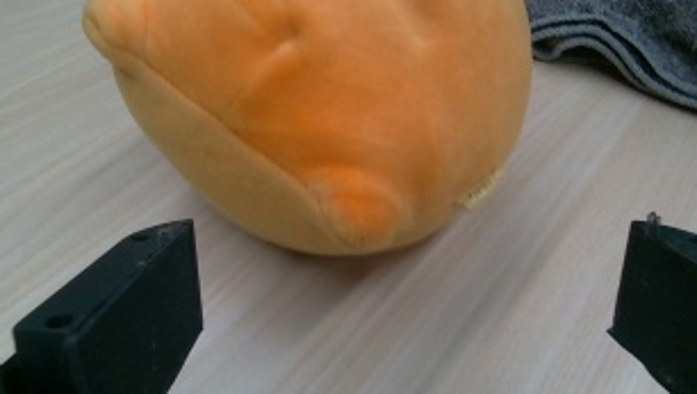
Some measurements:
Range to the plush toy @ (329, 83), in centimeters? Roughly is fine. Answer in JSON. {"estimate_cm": 13}
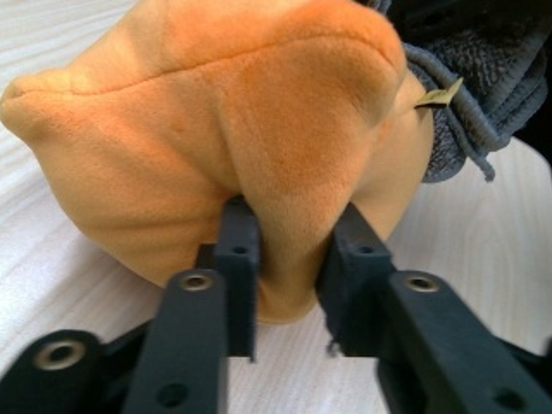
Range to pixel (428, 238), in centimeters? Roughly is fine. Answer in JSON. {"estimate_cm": 23}
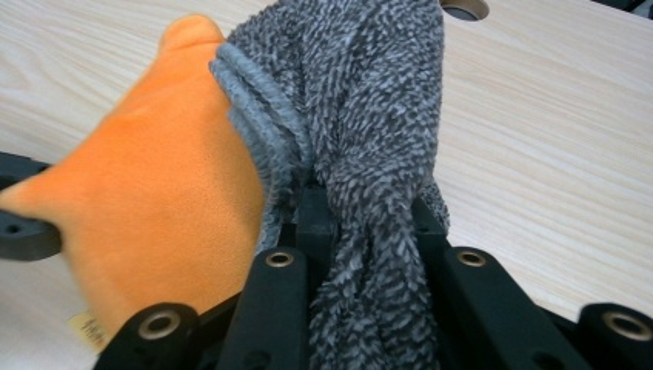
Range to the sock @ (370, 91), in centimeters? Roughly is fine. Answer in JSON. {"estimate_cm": 9}
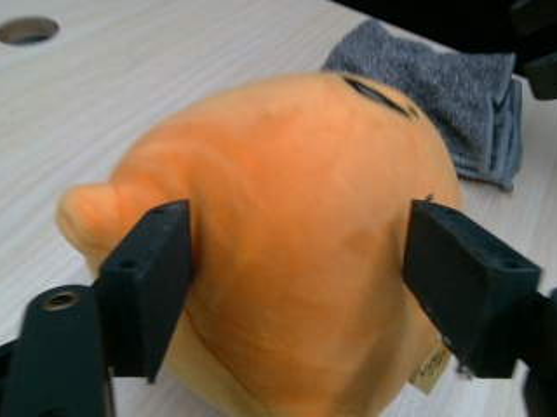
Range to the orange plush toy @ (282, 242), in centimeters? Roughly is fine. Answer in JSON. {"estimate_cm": 11}
